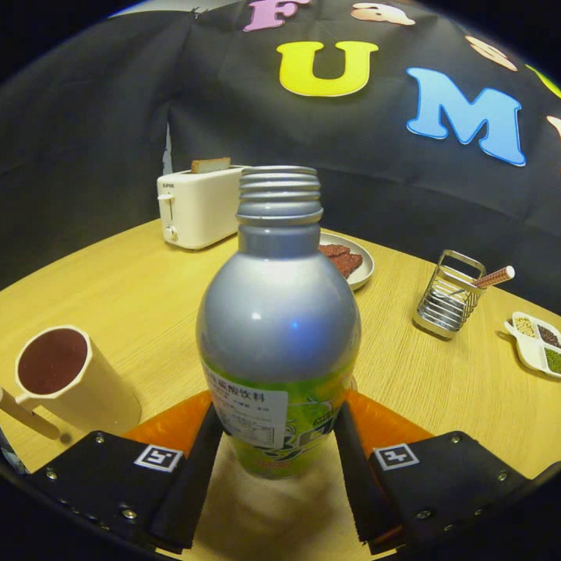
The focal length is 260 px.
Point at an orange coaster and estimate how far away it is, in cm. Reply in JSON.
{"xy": [170, 428], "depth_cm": 9.2}
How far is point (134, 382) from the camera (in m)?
0.227
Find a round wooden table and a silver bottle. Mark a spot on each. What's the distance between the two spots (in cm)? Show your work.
Round wooden table: at (478, 405), depth ≈ 18.4 cm
Silver bottle: at (279, 312), depth ≈ 7.4 cm
Gap across the image ≈ 25.2 cm
Depth gap = 18.4 - 7.4 = 11.0 cm
Distance = sqrt(gap across the image^2 + depth gap^2) = sqrt(25.2^2 + 11.0^2) = 27.5 cm
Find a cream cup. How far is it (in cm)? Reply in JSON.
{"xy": [76, 385], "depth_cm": 11.6}
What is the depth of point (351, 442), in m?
0.088
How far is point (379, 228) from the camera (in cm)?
60.0
